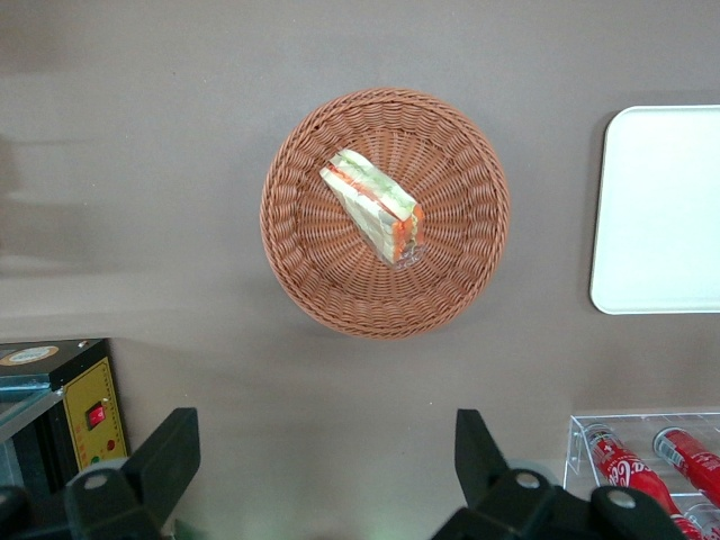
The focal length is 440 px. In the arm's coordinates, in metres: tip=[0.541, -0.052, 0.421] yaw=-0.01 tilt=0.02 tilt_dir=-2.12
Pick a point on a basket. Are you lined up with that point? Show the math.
Basket: at (461, 214)
Spot straight below the gripper: (355, 258)
Offset right in the image ≈ 0.136 m
Offset up in the image ≈ 0.055 m
Image right, in the arm's axes = (cos(yaw), sin(yaw)) = (cos(-0.01), sin(-0.01)) = (1.000, -0.010)
Image up, in the arm's axes = (-sin(yaw), cos(yaw)) = (0.010, 1.000)
Move = offset right × image right + offset up × image up = 0.136 × (1.000, -0.010) + 0.055 × (0.010, 1.000) = (0.137, 0.054) m
Goal = tip + move = (0.541, -0.052) + (0.137, 0.054) = (0.678, 0.002) m
Distance to move = √(0.137² + 0.054²) = 0.147 m
Lined up (within 0.02 m)? 0.147 ≥ 0.02, so no
